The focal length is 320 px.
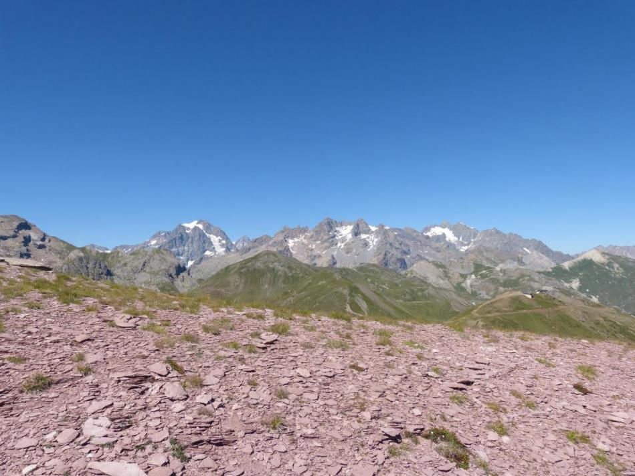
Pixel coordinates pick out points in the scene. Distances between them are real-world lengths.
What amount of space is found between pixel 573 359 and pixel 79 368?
29808 mm

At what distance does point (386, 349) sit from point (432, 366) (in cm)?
300

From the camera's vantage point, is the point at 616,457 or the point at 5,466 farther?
the point at 616,457

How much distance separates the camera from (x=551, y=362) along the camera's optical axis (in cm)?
2156

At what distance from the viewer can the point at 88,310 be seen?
63.4 feet

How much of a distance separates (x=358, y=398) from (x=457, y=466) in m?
4.30

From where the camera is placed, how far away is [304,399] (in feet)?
43.7

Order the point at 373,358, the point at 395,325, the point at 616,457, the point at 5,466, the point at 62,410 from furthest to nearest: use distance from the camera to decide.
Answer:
1. the point at 395,325
2. the point at 373,358
3. the point at 616,457
4. the point at 62,410
5. the point at 5,466

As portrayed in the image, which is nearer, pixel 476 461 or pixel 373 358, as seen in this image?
pixel 476 461

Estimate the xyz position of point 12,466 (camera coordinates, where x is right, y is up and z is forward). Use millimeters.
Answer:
(-8043, -6054, 8351)

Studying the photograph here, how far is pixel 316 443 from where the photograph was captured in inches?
438

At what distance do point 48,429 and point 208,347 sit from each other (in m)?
7.55

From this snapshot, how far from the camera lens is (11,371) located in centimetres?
1181

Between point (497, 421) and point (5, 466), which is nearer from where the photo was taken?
point (5, 466)

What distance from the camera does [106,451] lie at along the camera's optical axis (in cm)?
905

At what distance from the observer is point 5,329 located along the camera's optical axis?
48.8ft

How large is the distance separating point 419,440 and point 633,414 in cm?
1244

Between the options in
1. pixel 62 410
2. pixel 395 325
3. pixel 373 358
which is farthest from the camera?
pixel 395 325

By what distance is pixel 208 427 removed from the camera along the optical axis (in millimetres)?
10862

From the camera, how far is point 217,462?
9.58 m

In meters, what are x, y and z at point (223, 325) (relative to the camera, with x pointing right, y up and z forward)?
(-6.02, -5.69, 20.25)

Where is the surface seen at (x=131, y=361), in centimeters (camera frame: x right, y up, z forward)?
(-812, -544, 1386)

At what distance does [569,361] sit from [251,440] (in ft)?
75.4
